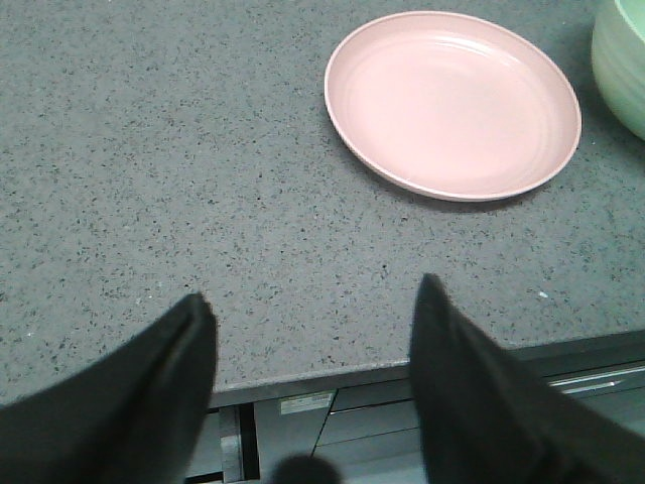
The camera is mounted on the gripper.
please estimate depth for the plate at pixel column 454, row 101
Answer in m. The depth is 0.409 meters.
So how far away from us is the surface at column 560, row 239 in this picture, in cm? The depth is 34.8 centimeters.
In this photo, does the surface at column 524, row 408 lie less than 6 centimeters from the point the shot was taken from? no
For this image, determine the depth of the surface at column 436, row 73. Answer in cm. It's roughly 42.4 centimeters from the lens.
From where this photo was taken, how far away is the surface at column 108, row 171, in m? Somewhere near 0.356 meters.
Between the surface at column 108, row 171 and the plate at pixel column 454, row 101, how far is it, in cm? roughly 27.5 centimeters
